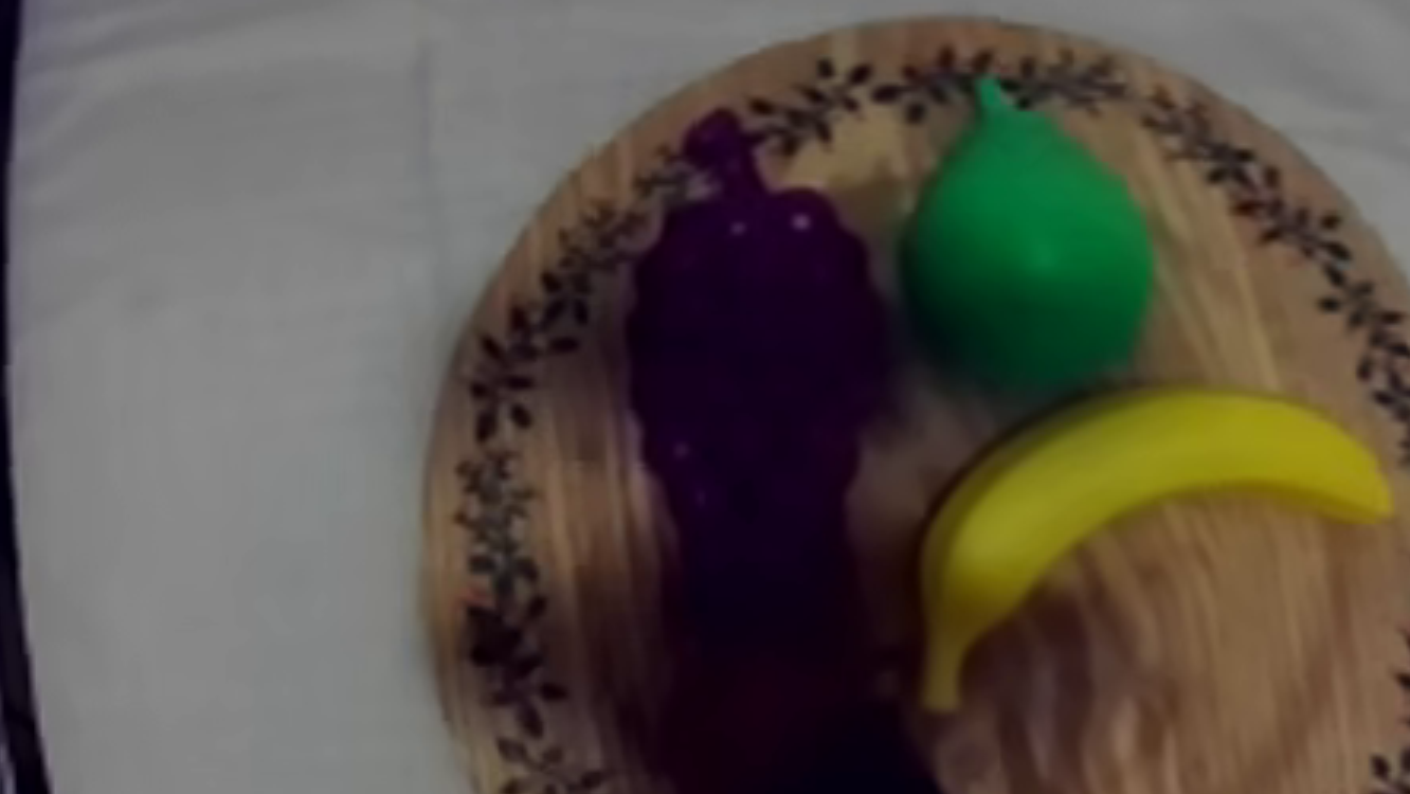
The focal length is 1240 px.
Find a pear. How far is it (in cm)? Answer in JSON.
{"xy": [1030, 239], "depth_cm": 29.2}
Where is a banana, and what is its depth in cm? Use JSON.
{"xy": [1148, 443], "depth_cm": 30.7}
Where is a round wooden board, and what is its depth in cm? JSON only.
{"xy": [1192, 751], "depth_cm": 33.0}
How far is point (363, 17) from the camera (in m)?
0.330
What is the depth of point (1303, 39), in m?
0.364
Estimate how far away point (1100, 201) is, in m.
0.295
